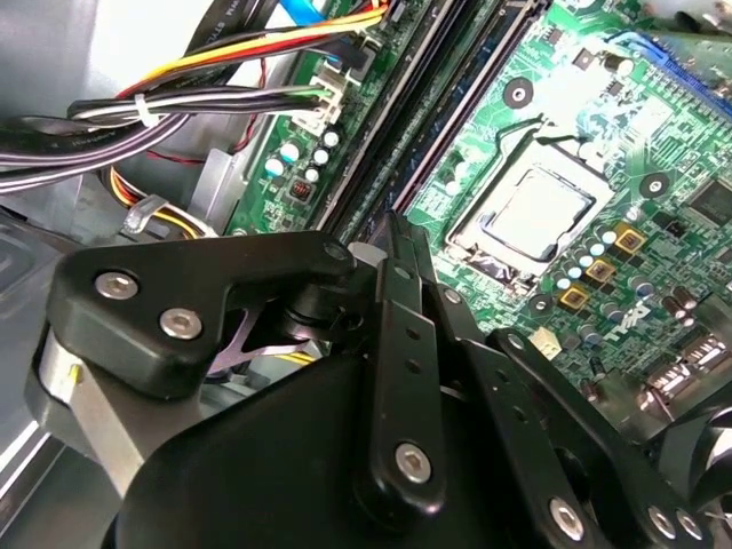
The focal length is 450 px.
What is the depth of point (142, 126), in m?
0.14
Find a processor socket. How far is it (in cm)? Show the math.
Pixel: (540, 199)
Endpoints: (504, 263), (571, 139)
Size in the image = sqrt((571 - 504)**2 + (263 - 139)**2) = 141 px
Real size ~ 6.1 cm
Distance = focal length * real size / size in the image = 450 * 6.1 / 141 = 19.5 cm
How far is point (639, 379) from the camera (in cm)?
25.3
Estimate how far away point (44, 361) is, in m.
0.08
